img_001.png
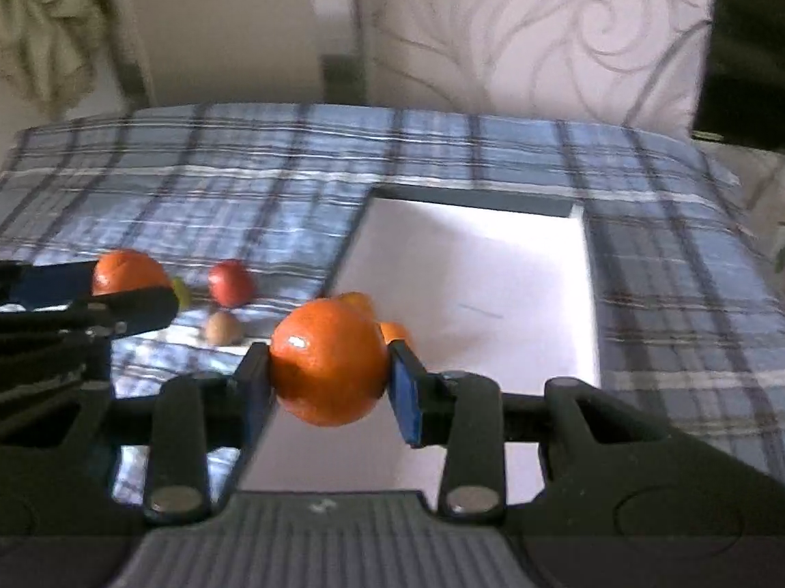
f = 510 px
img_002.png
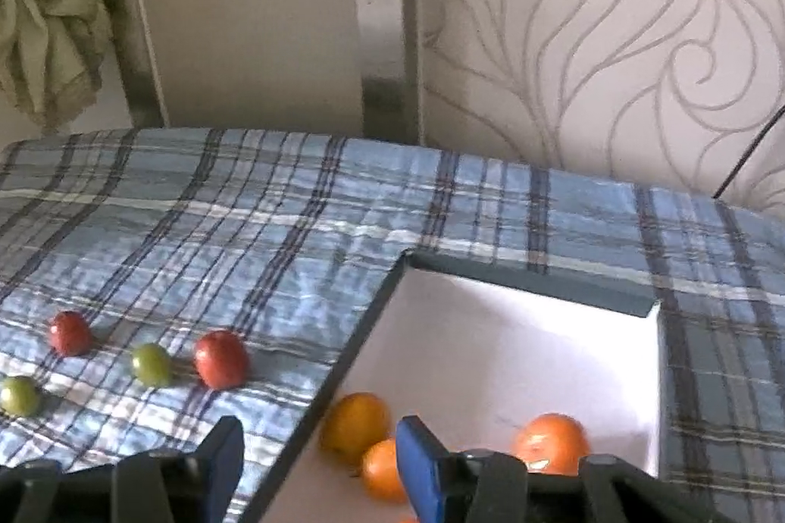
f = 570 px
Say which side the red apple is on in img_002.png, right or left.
left

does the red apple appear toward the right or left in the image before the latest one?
left

